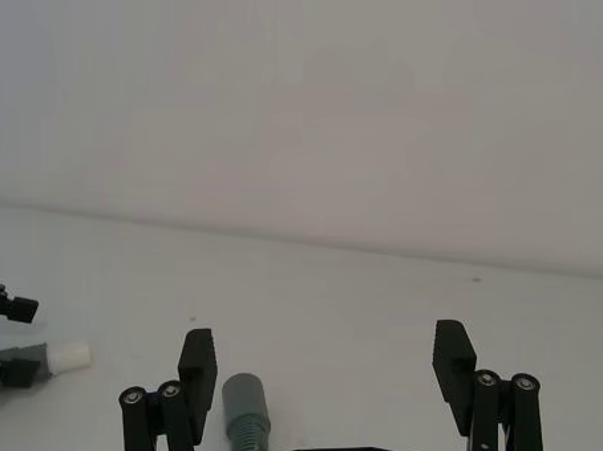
**Question:** Given point (x=156, y=39) and point (x=549, y=366), return the one farther from the camera.
**Answer:** point (x=156, y=39)

**Question:** Work out how far point (x=555, y=102) is from the camera's viewpoint. In centimeters, please. Number only.
**Answer:** 46.6

**Question:** Is point (x=448, y=121) more distant from the camera than 21 cm? (Y/N)
**Answer:** Y

**Question:** Please report the distance between the lens and point (x=44, y=134). In centimeters, please. Number only.
**Answer:** 56.3

**Question:** i need the depth for point (x=387, y=186)
In centimeters, please. Number only.
**Answer:** 53.3

**Question:** What depth would a depth sensor at the camera report for point (x=53, y=7)? In centimeters, please. Number only.
**Answer:** 49.1

